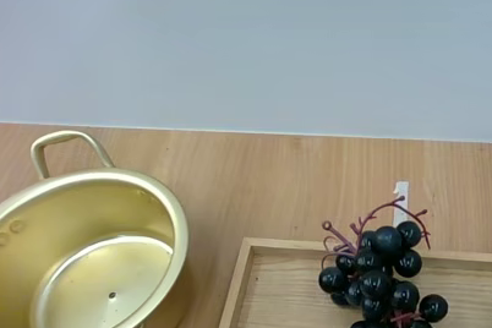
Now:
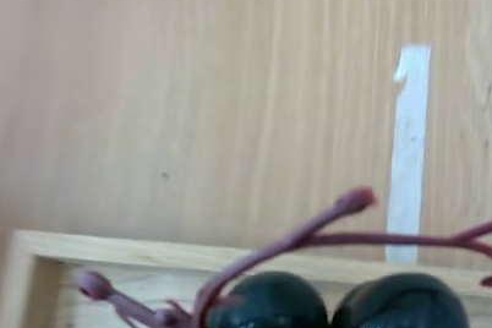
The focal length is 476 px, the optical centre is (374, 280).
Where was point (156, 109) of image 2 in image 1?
[292, 203]
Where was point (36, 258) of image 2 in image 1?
[250, 247]
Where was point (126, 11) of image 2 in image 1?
[280, 169]
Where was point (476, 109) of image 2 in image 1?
[428, 203]
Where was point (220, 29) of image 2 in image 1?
[320, 175]
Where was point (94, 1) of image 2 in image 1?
[267, 165]
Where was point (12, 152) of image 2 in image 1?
[228, 219]
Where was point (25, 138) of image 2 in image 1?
[234, 214]
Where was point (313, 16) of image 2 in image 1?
[359, 171]
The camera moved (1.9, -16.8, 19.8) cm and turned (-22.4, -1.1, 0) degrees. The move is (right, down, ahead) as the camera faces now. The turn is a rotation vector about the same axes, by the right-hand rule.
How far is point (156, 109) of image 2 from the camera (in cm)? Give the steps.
Same point in image 1: (292, 203)
Lens distortion: small
Without the rotation = (292, 203) rotated by (22.4, 1.1, 0) degrees = (289, -12)
Disparity in x = 289 - 156 = 133 px
Pixels from centre = 289 - 374 = -85 px
Depth = (focal length · move right - pixels from centre · move ahead) / disparity = (476 · 1.9 - (-85) · 19.8) / 133 = (904.4 - (-1683)) / 133 = 2587.4 / 133 = 19.5 cm
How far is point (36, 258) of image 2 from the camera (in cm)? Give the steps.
Same point in image 1: (250, 247)
Lens distortion: too large to triangulate
Depth by eye ≈ 15.8 cm
